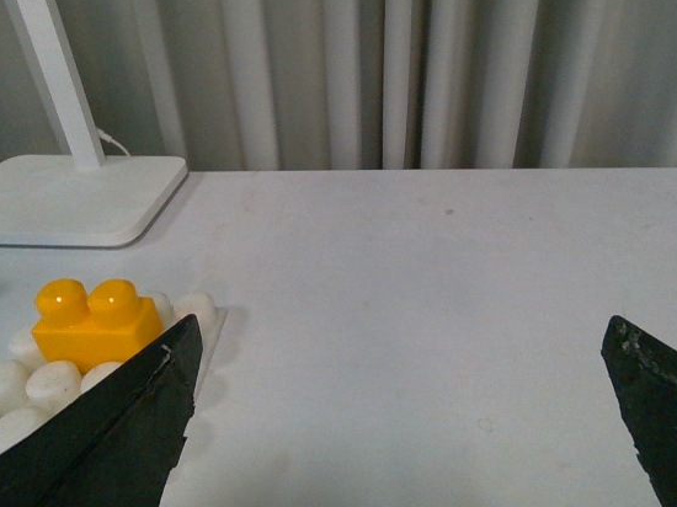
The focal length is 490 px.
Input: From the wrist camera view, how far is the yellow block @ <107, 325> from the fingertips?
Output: approx 21 centimetres
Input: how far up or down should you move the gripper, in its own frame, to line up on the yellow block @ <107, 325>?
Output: down by 11 centimetres
